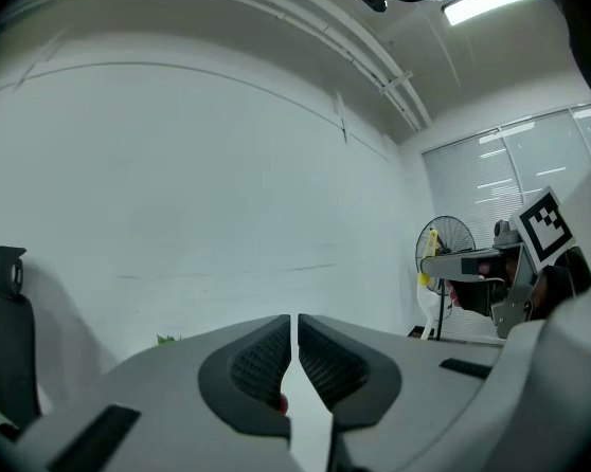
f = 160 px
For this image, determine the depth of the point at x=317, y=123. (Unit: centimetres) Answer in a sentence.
Measured from the camera, the point at x=317, y=123 is 105.8 centimeters away.
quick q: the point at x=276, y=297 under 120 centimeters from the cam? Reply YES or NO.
YES.
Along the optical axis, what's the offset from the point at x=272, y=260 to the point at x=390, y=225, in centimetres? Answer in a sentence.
Depth-wise, the point at x=390, y=225 exceeds the point at x=272, y=260 by 71.7 centimeters.
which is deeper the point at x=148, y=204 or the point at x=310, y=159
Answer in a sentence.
Checking the point at x=148, y=204 against the point at x=310, y=159, the farther from the camera turns out to be the point at x=310, y=159.
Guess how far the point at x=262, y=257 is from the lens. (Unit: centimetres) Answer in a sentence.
In this image, the depth of the point at x=262, y=257 is roughly 71.6 centimeters.
